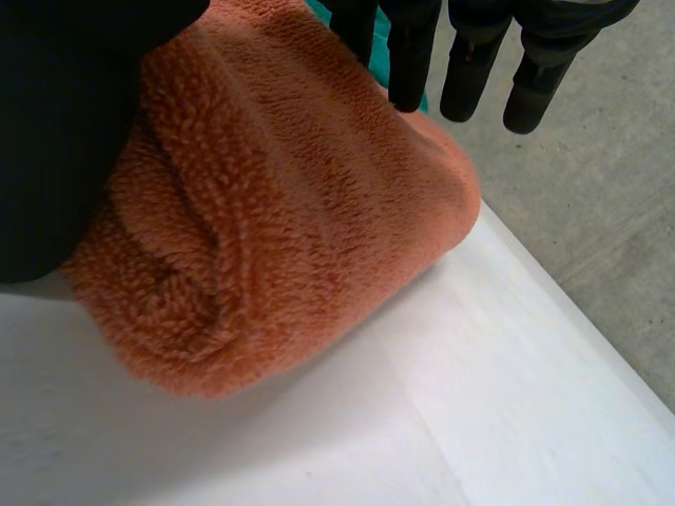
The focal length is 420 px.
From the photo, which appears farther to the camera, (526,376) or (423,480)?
(526,376)

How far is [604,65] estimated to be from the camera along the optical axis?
2.024 feet

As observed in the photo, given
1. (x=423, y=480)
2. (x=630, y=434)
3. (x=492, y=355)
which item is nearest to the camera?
(x=423, y=480)

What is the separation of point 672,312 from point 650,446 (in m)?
0.296

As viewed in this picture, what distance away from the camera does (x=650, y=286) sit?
0.544 metres

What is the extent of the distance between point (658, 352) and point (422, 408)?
54.3cm

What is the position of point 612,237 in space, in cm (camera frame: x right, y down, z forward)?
(39.1, -1.7, 57.9)

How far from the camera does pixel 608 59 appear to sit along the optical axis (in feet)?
2.017

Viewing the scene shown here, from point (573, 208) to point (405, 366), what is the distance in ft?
1.880

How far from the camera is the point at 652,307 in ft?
1.768

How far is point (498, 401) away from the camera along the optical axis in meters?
0.190

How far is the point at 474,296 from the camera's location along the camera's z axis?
0.899 feet

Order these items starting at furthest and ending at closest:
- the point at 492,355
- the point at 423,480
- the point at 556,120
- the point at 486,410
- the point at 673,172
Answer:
the point at 556,120
the point at 673,172
the point at 492,355
the point at 486,410
the point at 423,480

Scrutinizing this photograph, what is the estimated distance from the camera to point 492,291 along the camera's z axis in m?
0.309

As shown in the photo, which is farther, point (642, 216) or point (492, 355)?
point (642, 216)

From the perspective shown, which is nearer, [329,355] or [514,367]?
[329,355]

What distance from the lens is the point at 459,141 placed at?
75.6 centimetres

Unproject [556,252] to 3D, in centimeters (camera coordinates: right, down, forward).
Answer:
(33.6, 0.4, 62.5)

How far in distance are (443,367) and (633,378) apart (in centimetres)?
45.0

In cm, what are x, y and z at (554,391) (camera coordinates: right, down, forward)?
(13.3, 8.6, 24.8)

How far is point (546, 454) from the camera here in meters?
0.185

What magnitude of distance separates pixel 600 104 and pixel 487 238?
344 millimetres
